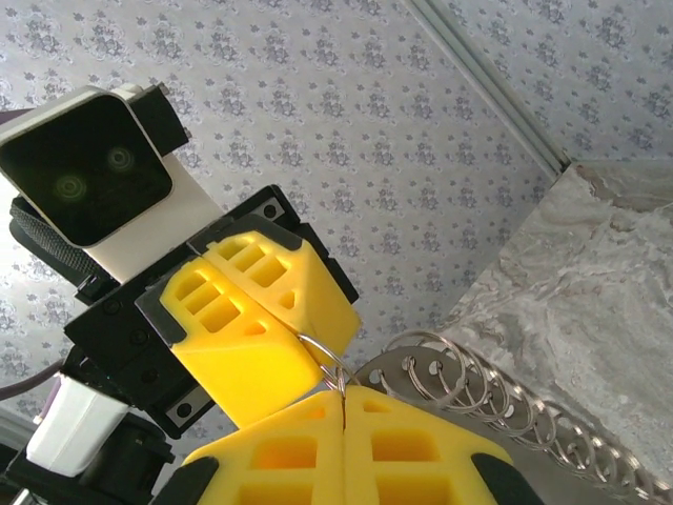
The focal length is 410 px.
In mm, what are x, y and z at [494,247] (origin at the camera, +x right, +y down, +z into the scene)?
(336, -11, 878)

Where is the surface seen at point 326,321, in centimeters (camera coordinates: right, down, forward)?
(-0.3, 1.9, 11.3)

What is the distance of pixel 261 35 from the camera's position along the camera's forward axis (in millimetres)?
682

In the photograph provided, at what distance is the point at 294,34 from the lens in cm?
69.5

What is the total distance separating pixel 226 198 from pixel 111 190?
0.594 m

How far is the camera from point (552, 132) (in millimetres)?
802

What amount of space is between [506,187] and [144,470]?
0.790 metres

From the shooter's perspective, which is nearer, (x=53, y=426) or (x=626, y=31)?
(x=53, y=426)

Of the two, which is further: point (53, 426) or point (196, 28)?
point (196, 28)

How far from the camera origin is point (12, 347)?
0.685 metres

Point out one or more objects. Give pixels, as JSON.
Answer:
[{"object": "keyring", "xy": [473, 384]}]

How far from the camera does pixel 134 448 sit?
43.8cm

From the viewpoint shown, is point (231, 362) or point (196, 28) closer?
point (231, 362)

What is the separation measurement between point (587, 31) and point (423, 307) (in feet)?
1.788

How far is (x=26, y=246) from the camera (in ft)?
0.760

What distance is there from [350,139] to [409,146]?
0.386 feet

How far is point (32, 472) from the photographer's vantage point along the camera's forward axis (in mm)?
379

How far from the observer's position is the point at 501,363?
2.062 feet
